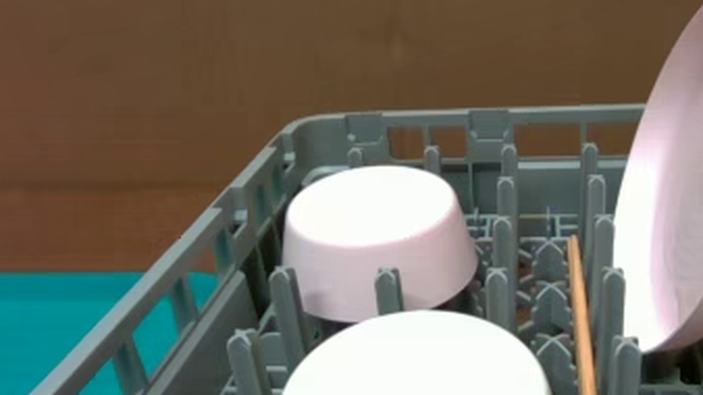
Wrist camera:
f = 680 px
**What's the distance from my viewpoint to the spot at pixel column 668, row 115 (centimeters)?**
approx. 38.3 cm

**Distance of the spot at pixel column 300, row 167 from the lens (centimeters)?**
approx. 51.4 cm

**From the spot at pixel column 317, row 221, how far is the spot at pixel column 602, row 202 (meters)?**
approx. 0.201 m

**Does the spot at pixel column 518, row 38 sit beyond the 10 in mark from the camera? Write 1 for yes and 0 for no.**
1

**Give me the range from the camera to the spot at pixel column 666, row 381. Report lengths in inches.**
approx. 13.6 in

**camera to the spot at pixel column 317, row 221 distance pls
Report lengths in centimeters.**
approx. 37.9 cm

